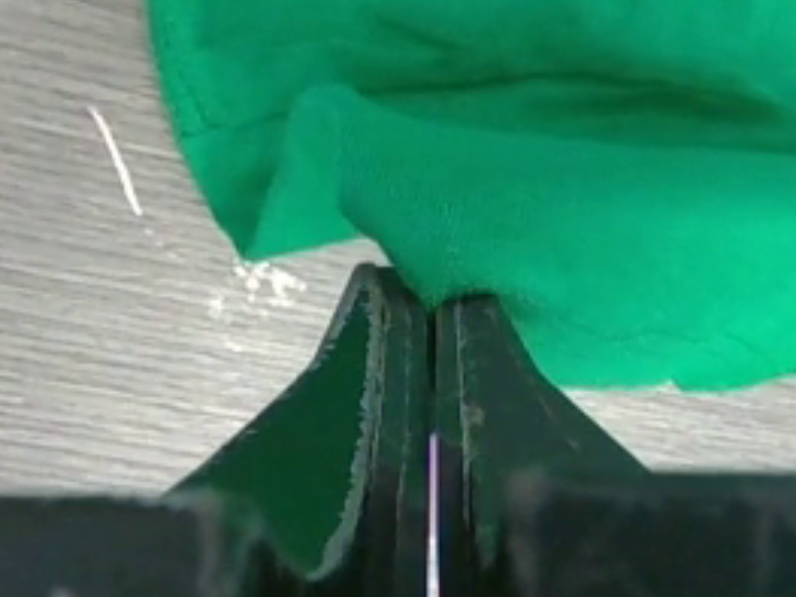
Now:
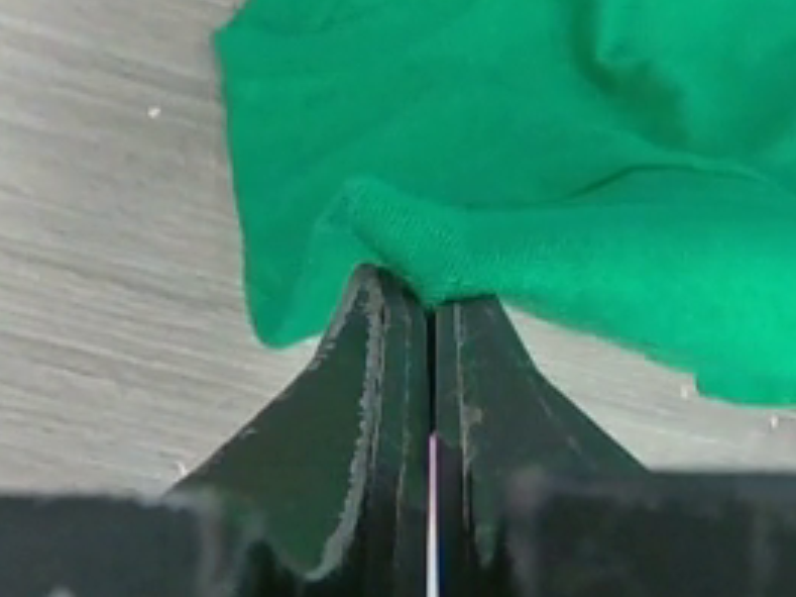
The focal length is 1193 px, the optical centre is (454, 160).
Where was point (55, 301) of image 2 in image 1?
out of view
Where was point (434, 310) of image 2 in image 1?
on the gripper
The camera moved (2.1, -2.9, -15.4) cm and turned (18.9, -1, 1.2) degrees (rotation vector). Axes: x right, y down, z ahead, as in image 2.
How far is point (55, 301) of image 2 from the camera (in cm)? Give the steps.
Same point in image 1: out of view, so can't triangulate
Depth by eye ~ 37.8 cm
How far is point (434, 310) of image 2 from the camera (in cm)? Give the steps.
Same point in image 1: it moves with the camera, so can't triangulate
Depth by eye ~ 12.8 cm
